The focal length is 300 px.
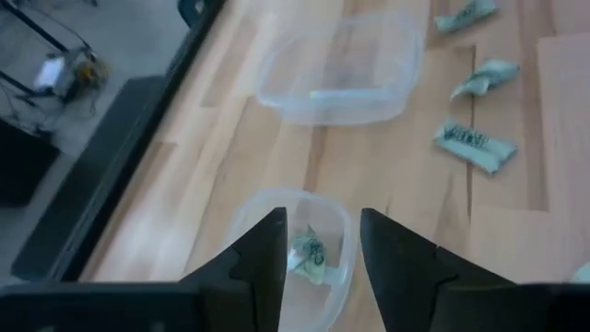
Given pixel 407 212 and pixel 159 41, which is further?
pixel 159 41

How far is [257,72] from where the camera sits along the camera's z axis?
1.204 feet

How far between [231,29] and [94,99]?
2.467 meters

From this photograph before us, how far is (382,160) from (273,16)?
0.934 feet

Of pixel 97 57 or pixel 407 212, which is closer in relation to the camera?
pixel 407 212

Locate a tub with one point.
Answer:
(288, 242)

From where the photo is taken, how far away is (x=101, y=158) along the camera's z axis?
6.308ft

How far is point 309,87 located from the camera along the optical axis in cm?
32.1

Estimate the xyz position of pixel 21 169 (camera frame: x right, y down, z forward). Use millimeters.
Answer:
(-1862, 3, 1991)

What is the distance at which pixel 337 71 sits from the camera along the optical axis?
31.5cm

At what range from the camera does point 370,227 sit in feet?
0.306

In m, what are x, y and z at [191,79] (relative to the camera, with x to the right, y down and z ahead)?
(-0.149, -0.124, 0.415)

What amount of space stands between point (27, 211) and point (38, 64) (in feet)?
5.435

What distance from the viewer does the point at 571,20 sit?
24.2 centimetres

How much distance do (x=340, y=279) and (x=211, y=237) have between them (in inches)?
5.07

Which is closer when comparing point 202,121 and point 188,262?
point 188,262

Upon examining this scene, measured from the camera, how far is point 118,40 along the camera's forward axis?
8.903 ft

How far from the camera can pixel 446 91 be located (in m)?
0.255
